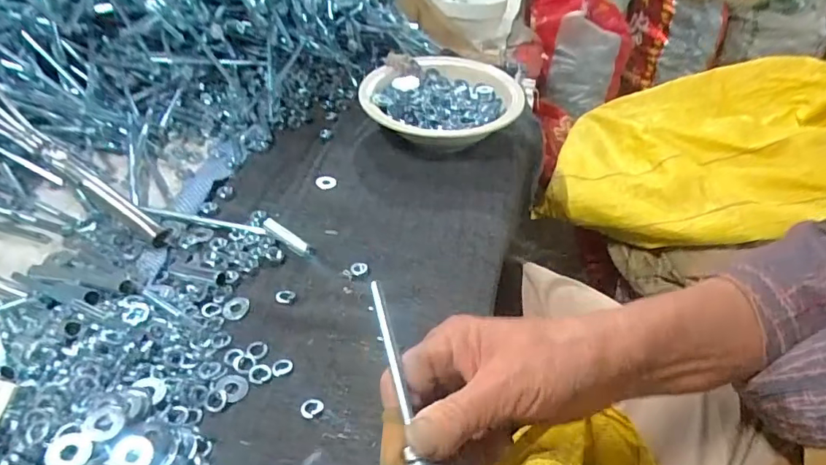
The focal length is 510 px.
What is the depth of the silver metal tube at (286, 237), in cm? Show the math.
Opposite edges: (263, 221), (310, 254)
True size ≈ 4.6 cm
Size in pixels = √((310 − 263)² + (254 − 221)²) = 57 px
Depth = focal length × true size / size in pixels = 510 × 4.6 / 57 = 41.2 cm
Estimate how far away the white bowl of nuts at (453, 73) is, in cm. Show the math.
Opposite edges: (358, 93), (523, 111)
True size ≈ 18.6 cm
Size in pixels = √((523 − 358)² + (111 − 93)²) = 166 px
Depth = focal length × true size / size in pixels = 510 × 18.6 / 166 = 57.1 cm
